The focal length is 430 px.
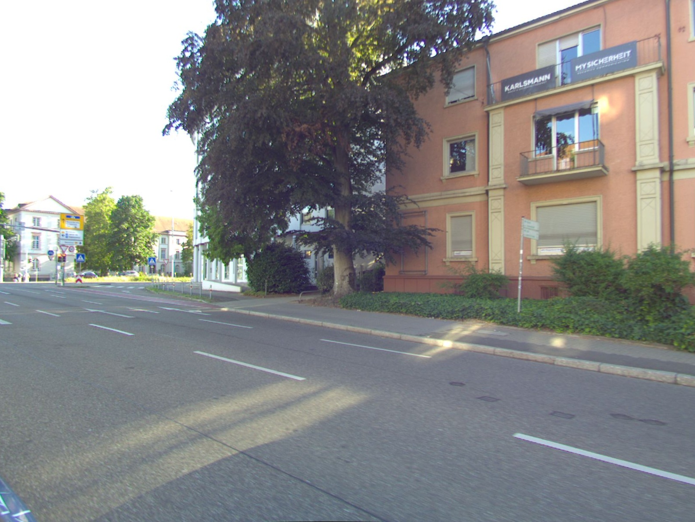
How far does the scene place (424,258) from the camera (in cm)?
2066

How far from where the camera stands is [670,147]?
48.5 ft

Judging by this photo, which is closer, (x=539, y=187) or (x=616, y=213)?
(x=616, y=213)

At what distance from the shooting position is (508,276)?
17.5 metres

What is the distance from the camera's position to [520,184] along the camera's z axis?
682 inches

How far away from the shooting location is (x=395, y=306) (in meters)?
16.1

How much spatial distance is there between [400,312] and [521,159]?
731cm

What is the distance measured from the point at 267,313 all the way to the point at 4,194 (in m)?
84.3

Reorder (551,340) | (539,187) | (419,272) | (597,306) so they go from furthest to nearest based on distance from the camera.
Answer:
1. (419,272)
2. (539,187)
3. (597,306)
4. (551,340)

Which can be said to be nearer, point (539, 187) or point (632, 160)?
point (632, 160)

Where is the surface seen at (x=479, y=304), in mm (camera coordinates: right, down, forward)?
(4243, 1376, 14198)

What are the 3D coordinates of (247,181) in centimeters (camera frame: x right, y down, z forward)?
(-467, -360, 1999)

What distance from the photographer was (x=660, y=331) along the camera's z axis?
31.5 feet

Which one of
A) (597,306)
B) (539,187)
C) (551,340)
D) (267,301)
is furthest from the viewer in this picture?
(267,301)

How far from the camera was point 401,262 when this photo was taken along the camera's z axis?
846 inches

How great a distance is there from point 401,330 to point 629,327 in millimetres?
5300

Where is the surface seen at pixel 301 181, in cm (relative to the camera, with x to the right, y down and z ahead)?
(-174, -293, 1631)

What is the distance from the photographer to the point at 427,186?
2070 centimetres

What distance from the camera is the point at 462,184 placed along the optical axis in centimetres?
1953

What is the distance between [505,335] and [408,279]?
10138 millimetres

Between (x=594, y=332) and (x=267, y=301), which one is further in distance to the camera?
(x=267, y=301)

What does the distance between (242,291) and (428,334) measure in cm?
2355

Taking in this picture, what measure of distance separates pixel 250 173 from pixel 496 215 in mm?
10232
